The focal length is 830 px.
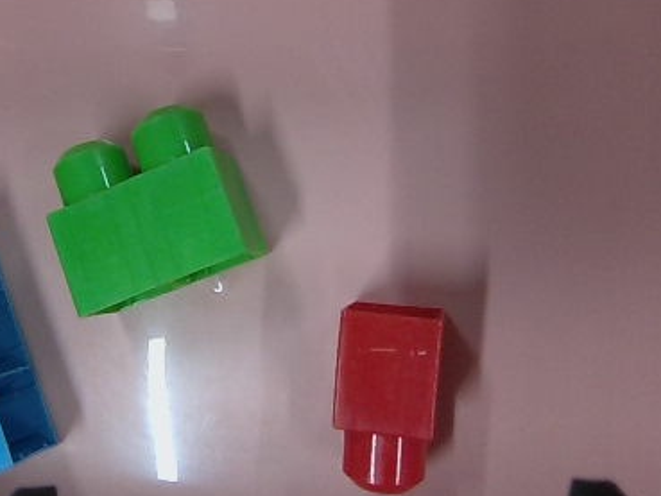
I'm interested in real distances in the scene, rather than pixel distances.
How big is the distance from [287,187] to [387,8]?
7.2 centimetres

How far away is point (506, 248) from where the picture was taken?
288 mm

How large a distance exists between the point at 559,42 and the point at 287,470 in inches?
6.91

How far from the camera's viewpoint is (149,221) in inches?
10.73

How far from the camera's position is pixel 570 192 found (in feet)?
0.932

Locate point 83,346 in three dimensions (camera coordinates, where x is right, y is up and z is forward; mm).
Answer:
(-95, -38, 315)

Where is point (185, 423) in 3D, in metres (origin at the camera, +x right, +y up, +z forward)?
(-0.054, -0.065, 0.309)

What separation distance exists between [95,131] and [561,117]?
169mm

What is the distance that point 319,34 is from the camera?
297 millimetres

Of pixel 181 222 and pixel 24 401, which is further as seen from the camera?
pixel 24 401

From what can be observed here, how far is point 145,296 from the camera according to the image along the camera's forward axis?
0.987ft

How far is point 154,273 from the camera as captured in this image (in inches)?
10.74

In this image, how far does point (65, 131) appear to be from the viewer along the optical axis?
314 millimetres

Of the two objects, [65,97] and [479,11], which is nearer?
[479,11]

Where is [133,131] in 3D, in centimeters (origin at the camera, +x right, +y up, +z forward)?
(-7.5, 4.4, 30.9)

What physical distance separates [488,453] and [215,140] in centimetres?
14.5

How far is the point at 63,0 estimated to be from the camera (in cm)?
31.2

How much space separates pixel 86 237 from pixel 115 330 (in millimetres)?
50

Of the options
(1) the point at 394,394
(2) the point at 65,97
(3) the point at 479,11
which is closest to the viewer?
(1) the point at 394,394

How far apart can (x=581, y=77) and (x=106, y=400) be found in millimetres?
206

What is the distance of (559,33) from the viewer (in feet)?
0.929

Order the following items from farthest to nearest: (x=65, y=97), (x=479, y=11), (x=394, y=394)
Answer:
(x=65, y=97) → (x=479, y=11) → (x=394, y=394)

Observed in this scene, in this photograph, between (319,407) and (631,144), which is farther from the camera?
(319,407)
